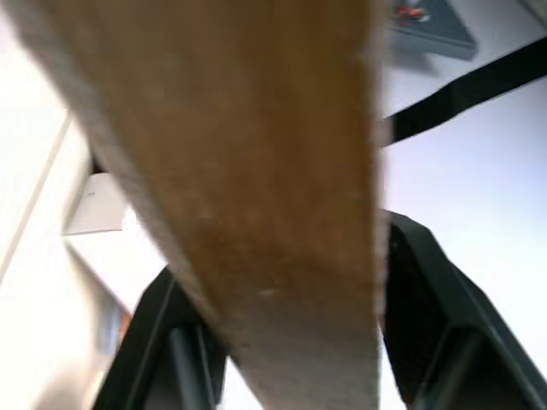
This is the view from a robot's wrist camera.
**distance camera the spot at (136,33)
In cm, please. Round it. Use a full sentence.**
The distance between the lens and the spot at (136,33) is 4 centimetres.

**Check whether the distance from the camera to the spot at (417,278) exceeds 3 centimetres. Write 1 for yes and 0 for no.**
1

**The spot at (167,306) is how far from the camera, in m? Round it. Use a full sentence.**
In camera coordinates, the spot at (167,306) has a depth of 0.06 metres.

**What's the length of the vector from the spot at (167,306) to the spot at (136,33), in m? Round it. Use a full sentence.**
A string stretched from the spot at (167,306) to the spot at (136,33) would measure 0.05 metres.

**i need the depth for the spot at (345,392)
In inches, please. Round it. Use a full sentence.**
The camera is separated from the spot at (345,392) by 3 inches.

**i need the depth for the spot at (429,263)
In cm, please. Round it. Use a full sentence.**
The spot at (429,263) is at a depth of 6 centimetres.

